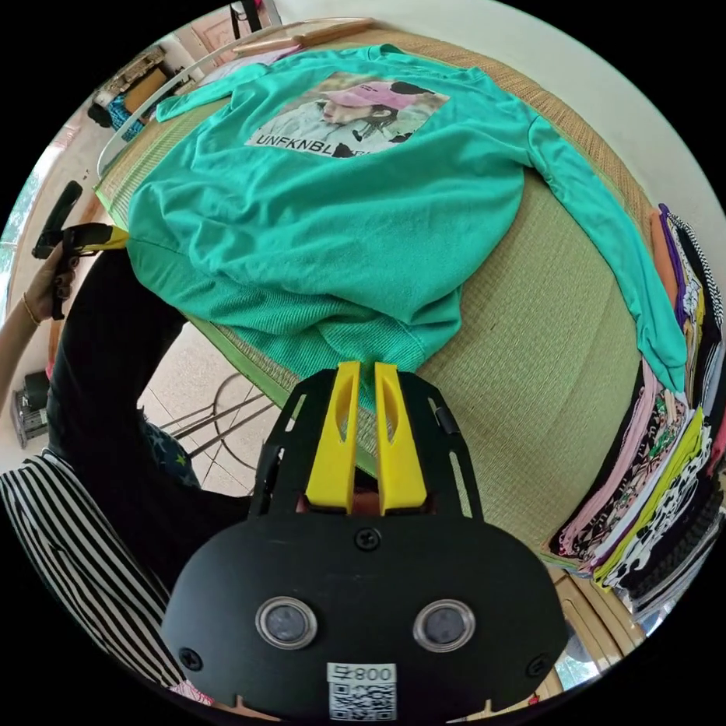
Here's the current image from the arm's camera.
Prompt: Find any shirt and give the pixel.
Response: (342, 210)

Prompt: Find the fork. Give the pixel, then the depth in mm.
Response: There isn't a fork in this view.

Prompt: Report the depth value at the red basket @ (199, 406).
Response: I can't find the red basket in this picture.

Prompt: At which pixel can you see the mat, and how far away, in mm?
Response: (537, 341), 226 mm

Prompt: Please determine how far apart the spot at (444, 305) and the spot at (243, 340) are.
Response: 221 mm

